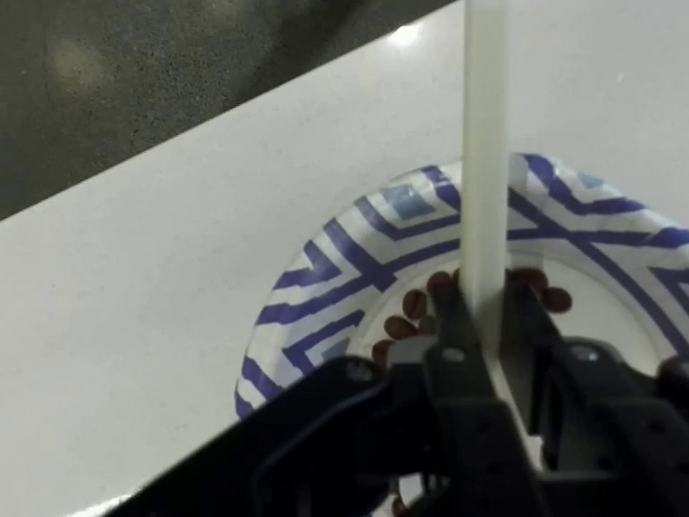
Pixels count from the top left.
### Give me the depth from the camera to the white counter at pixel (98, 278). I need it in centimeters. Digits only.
23.7

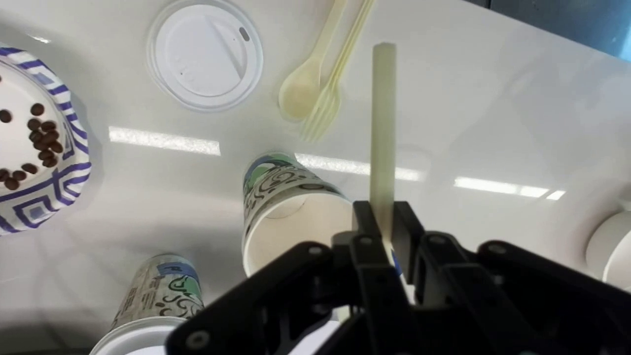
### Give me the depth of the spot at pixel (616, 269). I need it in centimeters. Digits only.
56.9

